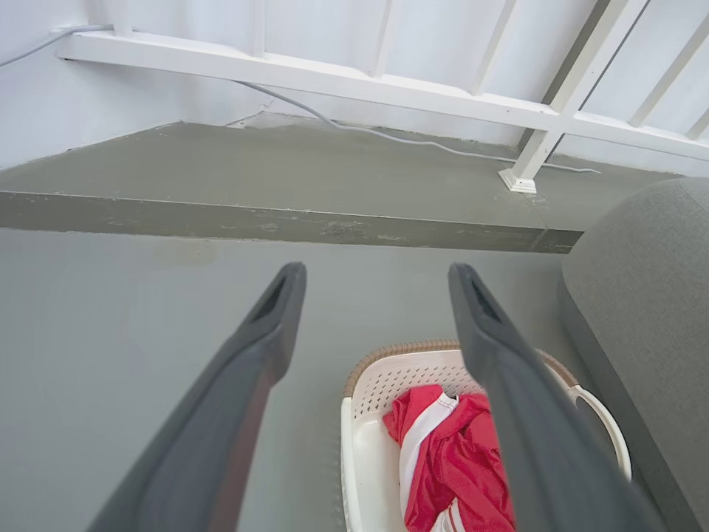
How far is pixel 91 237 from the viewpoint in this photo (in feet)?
1.885

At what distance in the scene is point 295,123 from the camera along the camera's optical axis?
0.796 m

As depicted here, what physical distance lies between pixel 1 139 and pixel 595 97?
1.183 metres

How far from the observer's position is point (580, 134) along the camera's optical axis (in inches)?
28.31

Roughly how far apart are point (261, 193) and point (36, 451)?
439 mm

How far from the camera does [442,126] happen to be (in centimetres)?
88.5

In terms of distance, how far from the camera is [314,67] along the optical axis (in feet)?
1.864

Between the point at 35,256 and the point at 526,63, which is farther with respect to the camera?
the point at 526,63

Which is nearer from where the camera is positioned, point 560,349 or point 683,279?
point 683,279

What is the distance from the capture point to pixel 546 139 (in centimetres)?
71.7

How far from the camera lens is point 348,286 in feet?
2.022

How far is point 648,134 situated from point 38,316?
1134 millimetres

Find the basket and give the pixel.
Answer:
[368,387]

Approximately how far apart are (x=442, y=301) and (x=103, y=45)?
645 mm

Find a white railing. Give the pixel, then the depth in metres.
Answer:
(410, 89), 0.598 metres

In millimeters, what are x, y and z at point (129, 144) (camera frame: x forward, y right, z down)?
(630, -395, -214)

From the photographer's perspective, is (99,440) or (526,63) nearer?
(99,440)

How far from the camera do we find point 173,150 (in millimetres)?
646

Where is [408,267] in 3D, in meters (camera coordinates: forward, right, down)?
(0.671, 0.100, 0.003)
